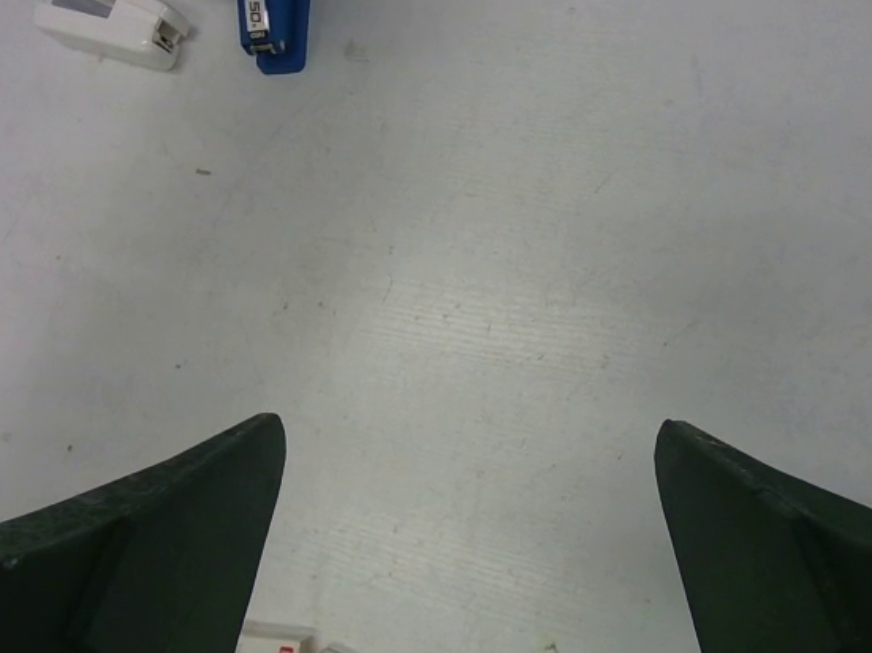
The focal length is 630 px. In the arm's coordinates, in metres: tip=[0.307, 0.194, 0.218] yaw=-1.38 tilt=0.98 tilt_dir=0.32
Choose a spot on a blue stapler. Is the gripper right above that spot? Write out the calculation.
Blue stapler: at (274, 0)
Going straight down, the gripper lands at: (548, 419)
Error right in the image ≈ -0.162 m
Error up in the image ≈ 0.255 m
Image right, in the arm's axes = (cos(yaw), sin(yaw)) = (cos(-1.38), sin(-1.38)) = (0.190, -0.982)
Image up, in the arm's axes = (-sin(yaw), cos(yaw)) = (0.982, 0.190)
Move = error right × image right + error up × image up = -0.162 × (0.190, -0.982) + 0.255 × (0.982, 0.190) = (0.220, 0.208) m
Target = tip + move = (0.307, 0.194) + (0.220, 0.208) = (0.527, 0.402) m
Distance to move = √(0.220² + 0.208²) = 0.303 m
Lined up (within 0.02 m)? 0.303 ≥ 0.02, so no
